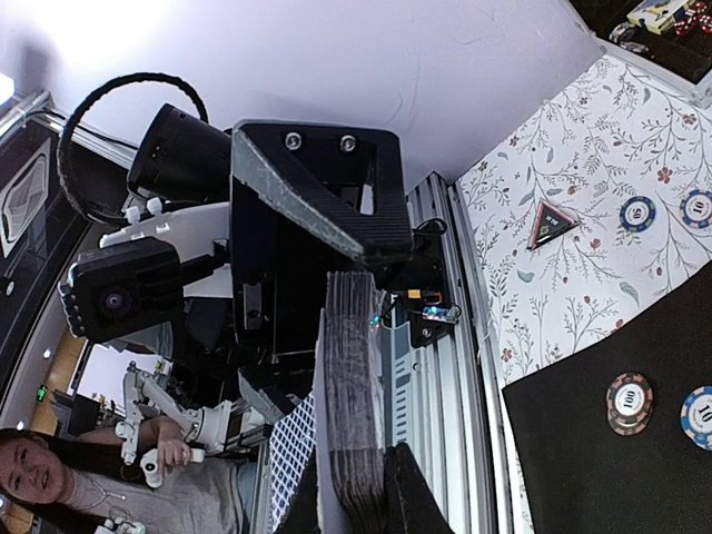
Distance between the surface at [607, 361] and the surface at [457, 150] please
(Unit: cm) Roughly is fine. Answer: 45
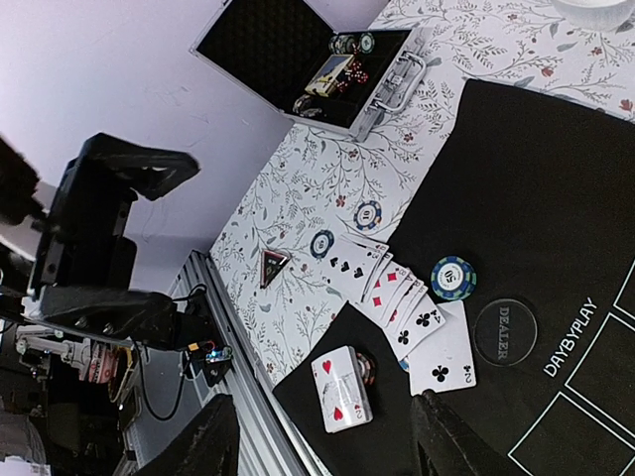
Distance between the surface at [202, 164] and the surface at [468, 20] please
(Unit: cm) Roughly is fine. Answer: 55
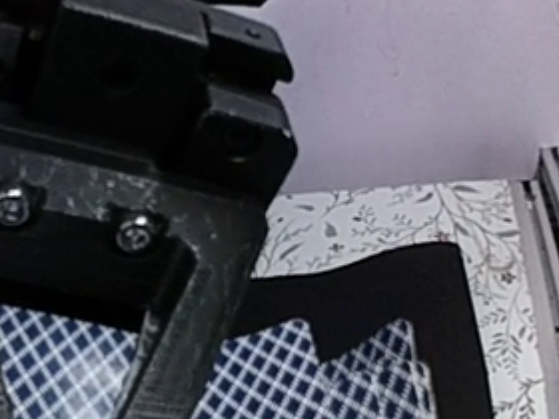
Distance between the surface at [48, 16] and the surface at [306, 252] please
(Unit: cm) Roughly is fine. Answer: 56
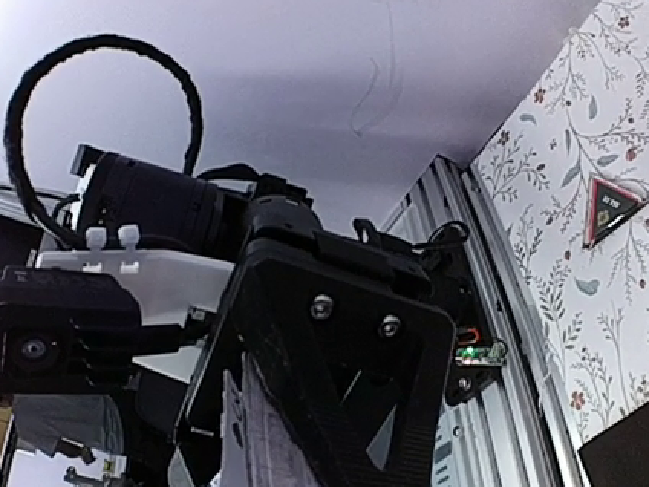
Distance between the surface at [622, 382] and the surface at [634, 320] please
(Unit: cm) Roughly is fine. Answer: 4
